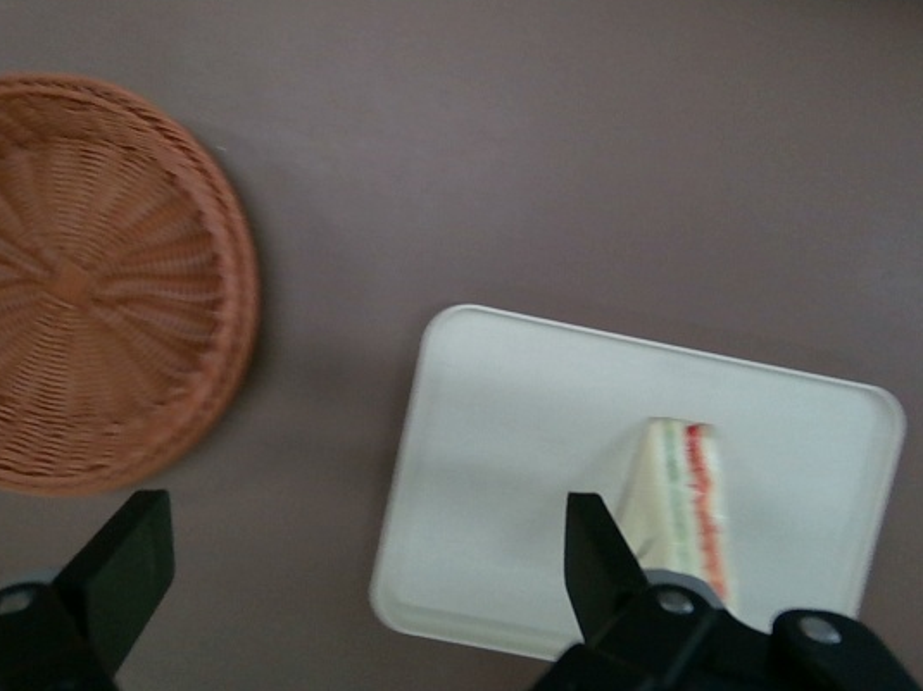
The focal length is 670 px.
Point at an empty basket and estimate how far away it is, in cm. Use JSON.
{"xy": [49, 278], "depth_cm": 50.1}
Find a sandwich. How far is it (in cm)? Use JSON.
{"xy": [687, 510], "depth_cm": 47.0}
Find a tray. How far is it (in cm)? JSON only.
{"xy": [521, 467], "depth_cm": 52.2}
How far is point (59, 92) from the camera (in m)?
0.449
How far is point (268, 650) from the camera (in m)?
0.532
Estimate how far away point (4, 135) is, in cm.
48.0
